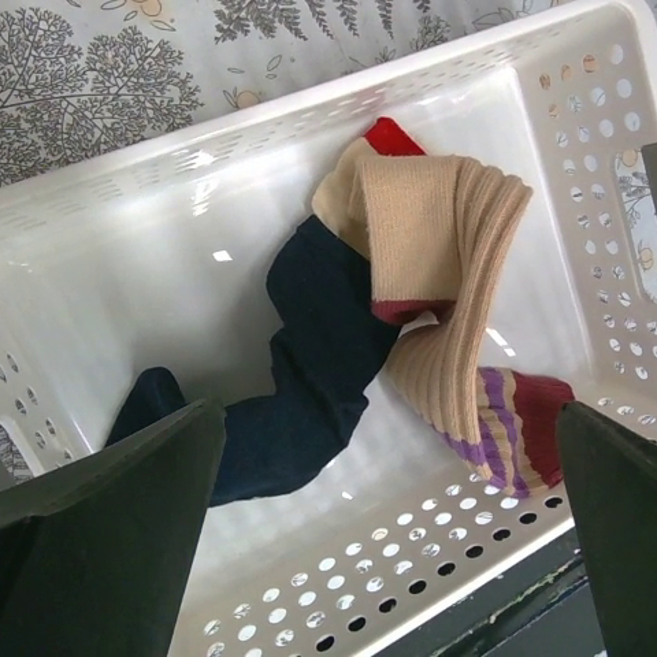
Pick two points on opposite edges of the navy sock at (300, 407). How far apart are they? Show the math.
Physical size ≈ 11.8 cm
Endpoints: (274, 494), (350, 248)
Apparent size = √((350 − 274)² + (494 − 248)²) = 257 px
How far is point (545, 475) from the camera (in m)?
0.286
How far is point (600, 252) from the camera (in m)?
0.312
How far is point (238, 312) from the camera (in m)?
0.274
